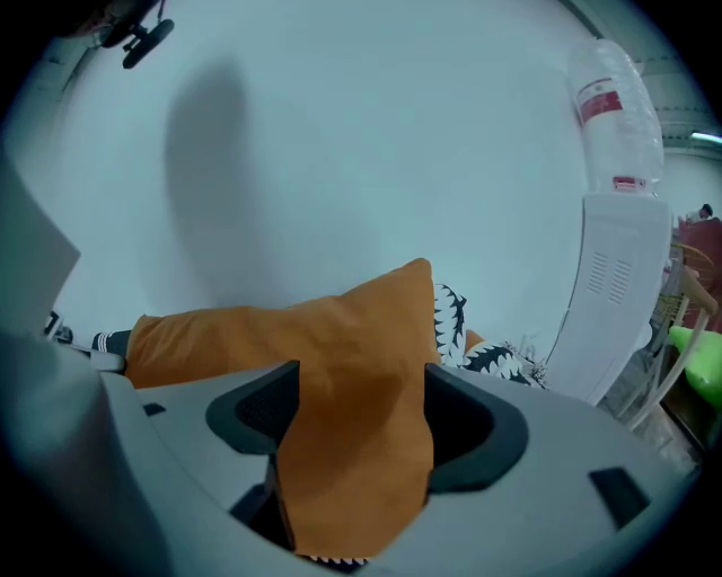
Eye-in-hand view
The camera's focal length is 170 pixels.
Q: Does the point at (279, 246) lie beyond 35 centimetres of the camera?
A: Nope.
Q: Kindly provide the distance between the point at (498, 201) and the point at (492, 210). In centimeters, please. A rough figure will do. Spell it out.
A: Two centimetres.
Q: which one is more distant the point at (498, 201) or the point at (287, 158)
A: The point at (498, 201).
